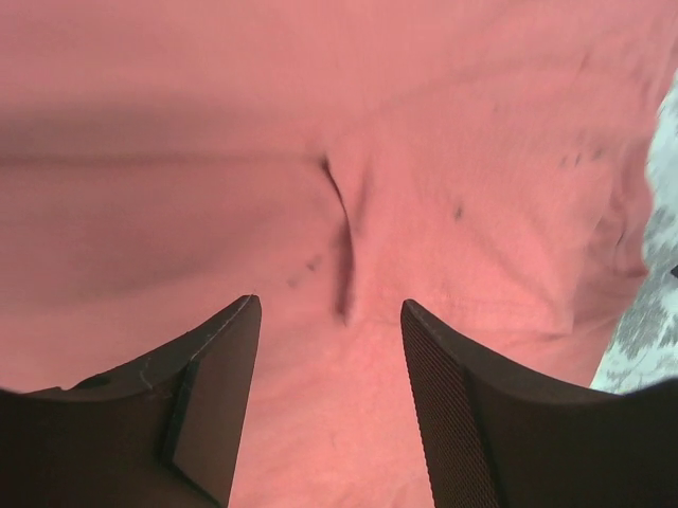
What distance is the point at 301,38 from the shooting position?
178mm

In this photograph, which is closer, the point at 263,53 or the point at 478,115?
the point at 263,53

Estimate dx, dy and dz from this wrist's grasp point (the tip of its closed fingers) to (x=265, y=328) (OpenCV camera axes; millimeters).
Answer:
(-33, 19, 69)

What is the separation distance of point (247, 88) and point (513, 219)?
0.569 ft

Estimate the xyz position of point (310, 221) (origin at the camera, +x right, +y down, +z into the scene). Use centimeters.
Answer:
(-1.0, -1.8, 21.0)

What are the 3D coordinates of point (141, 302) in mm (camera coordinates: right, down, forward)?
(-87, 20, 190)

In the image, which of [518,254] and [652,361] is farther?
[652,361]

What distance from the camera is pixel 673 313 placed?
1.177ft

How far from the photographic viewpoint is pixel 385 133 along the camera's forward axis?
206 mm

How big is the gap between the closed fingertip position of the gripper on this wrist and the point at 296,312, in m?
0.075

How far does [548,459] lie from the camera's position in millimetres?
54

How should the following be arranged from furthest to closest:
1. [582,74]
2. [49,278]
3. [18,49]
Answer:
[582,74] → [49,278] → [18,49]

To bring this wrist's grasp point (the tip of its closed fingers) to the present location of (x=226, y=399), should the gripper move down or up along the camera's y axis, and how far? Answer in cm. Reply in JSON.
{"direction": "down", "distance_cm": 1.9}

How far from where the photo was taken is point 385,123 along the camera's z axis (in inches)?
8.05

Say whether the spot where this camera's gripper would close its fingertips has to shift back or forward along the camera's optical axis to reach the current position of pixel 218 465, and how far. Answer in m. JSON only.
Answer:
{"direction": "back", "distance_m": 0.048}

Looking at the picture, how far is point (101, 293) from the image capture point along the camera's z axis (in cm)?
18.2

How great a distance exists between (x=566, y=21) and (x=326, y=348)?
0.734ft

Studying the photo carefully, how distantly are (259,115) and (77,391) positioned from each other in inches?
5.64

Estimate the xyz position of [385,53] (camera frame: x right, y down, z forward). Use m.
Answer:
(0.025, -0.096, 0.194)

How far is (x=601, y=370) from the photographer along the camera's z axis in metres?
0.346

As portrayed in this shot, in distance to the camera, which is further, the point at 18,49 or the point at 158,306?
the point at 158,306

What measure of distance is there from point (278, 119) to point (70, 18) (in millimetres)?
84

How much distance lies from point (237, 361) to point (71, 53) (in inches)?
5.11

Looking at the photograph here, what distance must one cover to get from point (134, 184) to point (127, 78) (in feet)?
0.136

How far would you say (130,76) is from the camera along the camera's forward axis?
0.160 meters

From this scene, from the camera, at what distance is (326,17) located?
17.9 centimetres

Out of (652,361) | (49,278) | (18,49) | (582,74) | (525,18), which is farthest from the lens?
(652,361)
